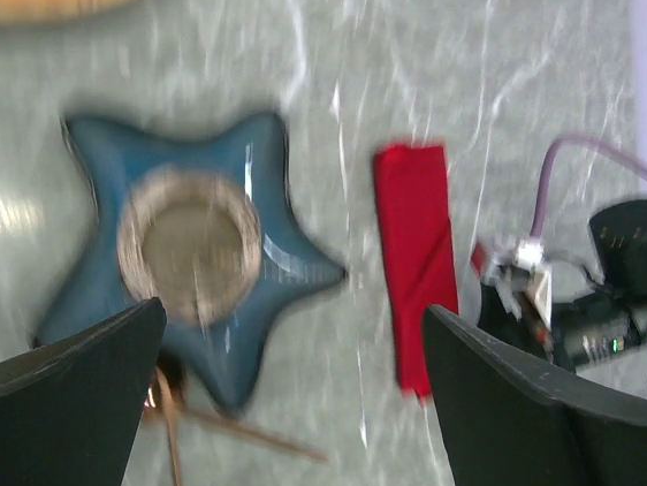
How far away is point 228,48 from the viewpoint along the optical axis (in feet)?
1.157

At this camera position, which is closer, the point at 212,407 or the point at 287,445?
the point at 212,407

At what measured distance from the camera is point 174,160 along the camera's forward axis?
0.303 meters

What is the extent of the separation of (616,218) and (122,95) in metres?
0.378

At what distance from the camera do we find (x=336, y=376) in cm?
39.9

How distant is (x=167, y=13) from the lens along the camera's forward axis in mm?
327

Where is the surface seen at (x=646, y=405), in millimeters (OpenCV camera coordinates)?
(49, 25, 69)

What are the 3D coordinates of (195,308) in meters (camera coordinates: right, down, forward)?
(-0.093, 0.047, 0.321)

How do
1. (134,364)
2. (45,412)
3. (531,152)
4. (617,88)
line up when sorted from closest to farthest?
1. (45,412)
2. (134,364)
3. (531,152)
4. (617,88)

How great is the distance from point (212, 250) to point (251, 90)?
13.4 centimetres

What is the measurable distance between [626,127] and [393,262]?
1.811ft

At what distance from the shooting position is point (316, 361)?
387mm

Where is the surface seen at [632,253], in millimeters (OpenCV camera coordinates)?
(232, 8, 343)

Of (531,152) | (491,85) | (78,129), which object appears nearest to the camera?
(78,129)

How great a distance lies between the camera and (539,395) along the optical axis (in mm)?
75

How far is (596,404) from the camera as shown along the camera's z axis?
68 mm

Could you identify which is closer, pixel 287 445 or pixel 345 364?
pixel 287 445

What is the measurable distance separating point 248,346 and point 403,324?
164 millimetres

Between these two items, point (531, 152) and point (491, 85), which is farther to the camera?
point (531, 152)

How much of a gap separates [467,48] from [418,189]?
7.78 inches

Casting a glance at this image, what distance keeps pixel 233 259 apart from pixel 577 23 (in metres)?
0.615

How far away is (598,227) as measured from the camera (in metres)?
0.359

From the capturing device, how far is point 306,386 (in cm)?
38.1
